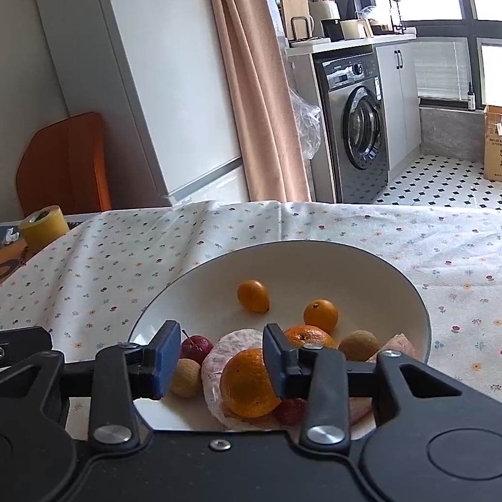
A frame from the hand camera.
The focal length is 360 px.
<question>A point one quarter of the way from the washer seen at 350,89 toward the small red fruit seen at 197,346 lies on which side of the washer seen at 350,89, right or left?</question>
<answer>left</answer>
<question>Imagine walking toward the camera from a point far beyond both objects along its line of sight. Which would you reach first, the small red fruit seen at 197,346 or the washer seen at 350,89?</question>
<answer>the washer</answer>
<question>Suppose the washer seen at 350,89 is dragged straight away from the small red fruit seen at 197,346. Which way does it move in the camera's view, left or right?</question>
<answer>right</answer>
